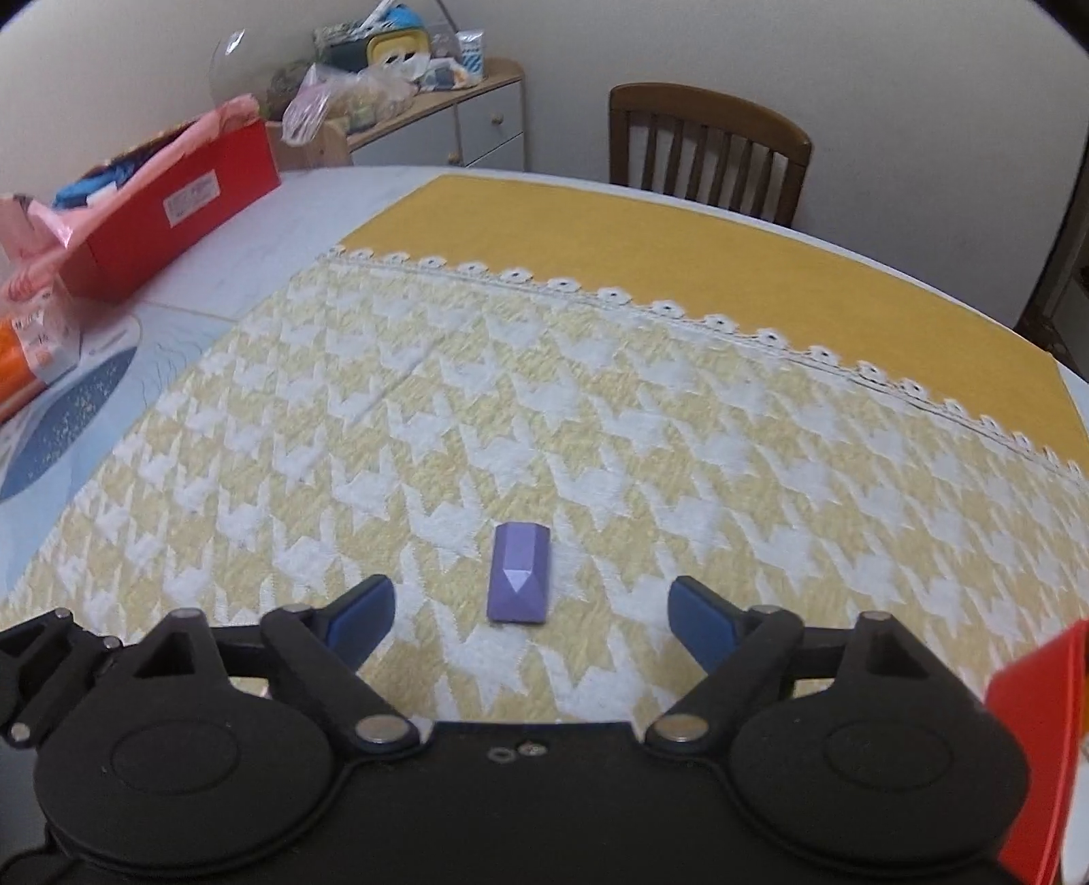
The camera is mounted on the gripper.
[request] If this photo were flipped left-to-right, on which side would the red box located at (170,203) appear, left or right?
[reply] Right.
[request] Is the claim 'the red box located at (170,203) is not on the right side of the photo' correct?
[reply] Yes.
